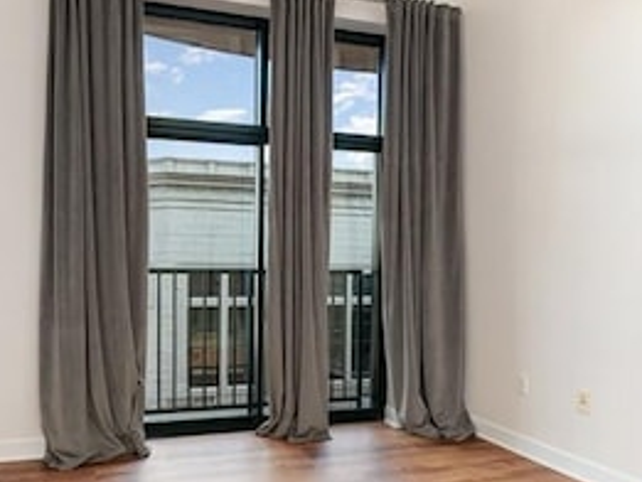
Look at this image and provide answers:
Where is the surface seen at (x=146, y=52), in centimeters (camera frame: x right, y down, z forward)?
(-103, -107, 348)

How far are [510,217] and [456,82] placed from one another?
3.20ft

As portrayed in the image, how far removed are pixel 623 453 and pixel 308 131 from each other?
7.54 feet

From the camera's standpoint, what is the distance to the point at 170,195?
369 centimetres

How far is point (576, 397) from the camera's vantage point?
321 centimetres

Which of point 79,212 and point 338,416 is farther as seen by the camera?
point 338,416

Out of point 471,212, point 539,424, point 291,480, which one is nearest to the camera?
point 291,480

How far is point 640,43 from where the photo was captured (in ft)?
9.79

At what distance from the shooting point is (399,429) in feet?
12.5

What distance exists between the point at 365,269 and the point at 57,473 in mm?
2325

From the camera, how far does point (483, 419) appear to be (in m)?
3.81

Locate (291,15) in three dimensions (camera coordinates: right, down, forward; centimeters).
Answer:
(-20, -128, 360)

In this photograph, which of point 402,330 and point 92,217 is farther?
point 402,330

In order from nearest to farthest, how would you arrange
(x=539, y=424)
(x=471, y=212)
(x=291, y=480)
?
(x=291, y=480) < (x=539, y=424) < (x=471, y=212)

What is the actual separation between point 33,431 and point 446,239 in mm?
2683

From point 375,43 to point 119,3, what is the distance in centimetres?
170

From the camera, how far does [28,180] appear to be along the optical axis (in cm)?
313

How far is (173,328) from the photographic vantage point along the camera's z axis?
4002mm

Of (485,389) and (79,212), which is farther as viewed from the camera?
(485,389)

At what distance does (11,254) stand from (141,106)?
1.05 m

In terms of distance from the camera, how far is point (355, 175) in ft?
13.6

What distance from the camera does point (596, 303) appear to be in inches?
123

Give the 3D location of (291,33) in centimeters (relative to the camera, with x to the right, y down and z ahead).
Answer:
(-20, -118, 359)
